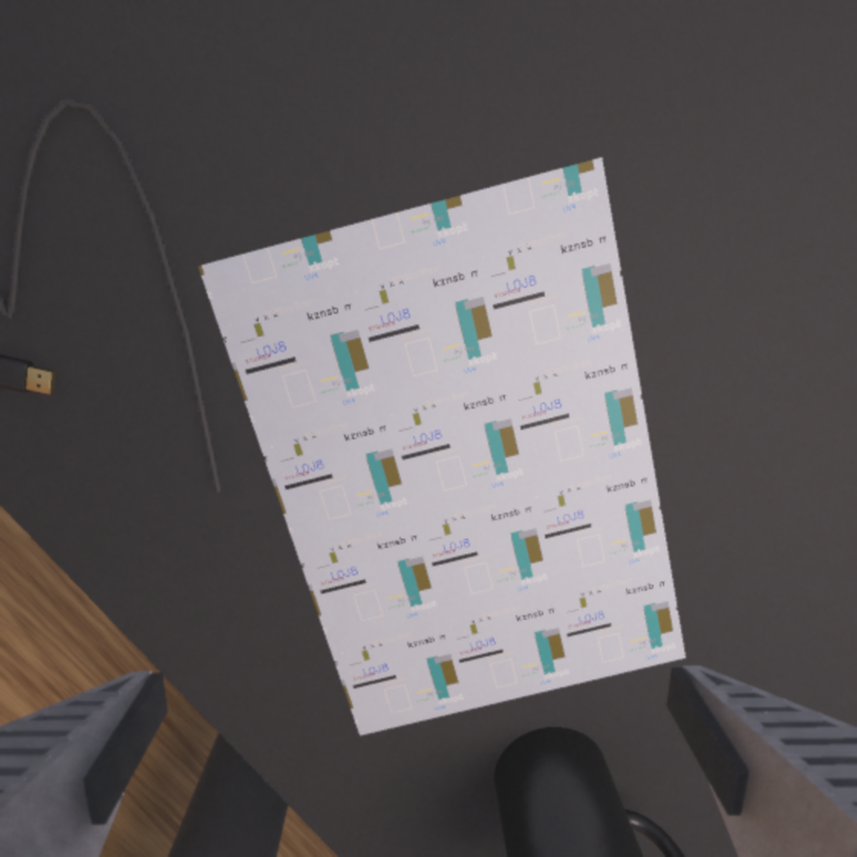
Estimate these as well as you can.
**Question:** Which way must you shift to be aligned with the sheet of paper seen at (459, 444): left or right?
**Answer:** Hmm, right.

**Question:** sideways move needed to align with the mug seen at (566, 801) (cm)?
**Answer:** It's 8.1 cm right.

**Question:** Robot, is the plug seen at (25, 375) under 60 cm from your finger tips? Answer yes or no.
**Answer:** Yes

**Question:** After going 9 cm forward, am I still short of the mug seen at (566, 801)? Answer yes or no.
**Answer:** Yes

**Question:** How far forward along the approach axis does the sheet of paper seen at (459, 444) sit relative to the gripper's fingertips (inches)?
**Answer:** Still 8.9 in.

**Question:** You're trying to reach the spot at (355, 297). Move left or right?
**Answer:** Left.

